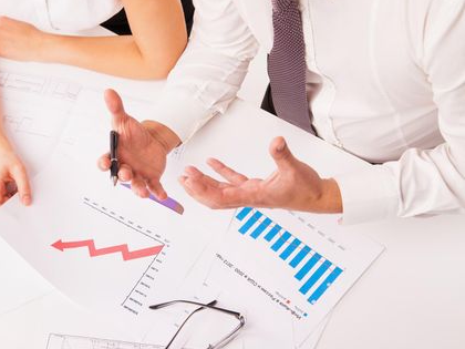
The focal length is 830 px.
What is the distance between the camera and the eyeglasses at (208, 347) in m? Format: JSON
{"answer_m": 1.117}
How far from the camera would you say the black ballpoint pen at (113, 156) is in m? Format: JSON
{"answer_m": 1.132}
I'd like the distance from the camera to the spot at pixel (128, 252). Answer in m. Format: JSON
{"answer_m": 1.173}
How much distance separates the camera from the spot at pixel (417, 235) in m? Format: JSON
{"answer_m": 1.149}
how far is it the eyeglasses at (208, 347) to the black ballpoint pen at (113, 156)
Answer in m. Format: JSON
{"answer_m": 0.288}
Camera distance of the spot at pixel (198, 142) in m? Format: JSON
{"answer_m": 1.241}
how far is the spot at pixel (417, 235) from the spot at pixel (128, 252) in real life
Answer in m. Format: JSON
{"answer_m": 0.403}
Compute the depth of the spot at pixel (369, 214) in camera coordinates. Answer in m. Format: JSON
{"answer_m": 1.110}
